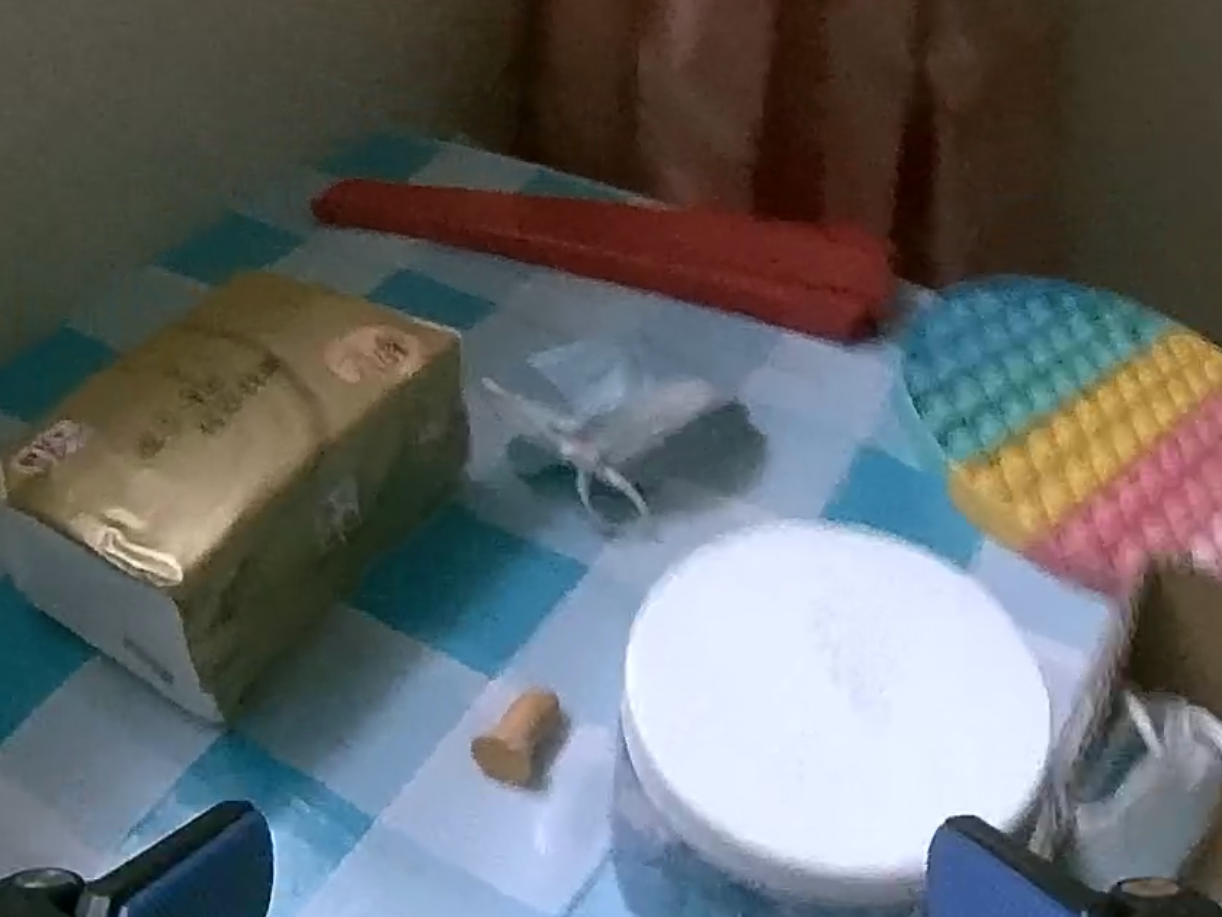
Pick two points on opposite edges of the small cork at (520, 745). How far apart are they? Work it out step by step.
Actual span ≈ 2.9 cm
Opposite edges: (488, 775), (562, 707)
Span in the image = √((562 − 488)² + (775 − 707)²) = 100 px
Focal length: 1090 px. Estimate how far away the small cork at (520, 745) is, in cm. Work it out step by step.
Distance from the camera = focal length × actual span / span in the image = 1090 × 2.9 / 100 = 31.6 cm
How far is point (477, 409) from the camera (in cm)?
40.7
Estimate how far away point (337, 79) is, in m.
0.533
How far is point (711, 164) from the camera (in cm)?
58.0
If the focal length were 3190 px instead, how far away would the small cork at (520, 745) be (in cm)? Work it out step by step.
Distance from the camera = focal length × actual span / span in the image = 3190 × 2.9 / 100 = 92.5 cm
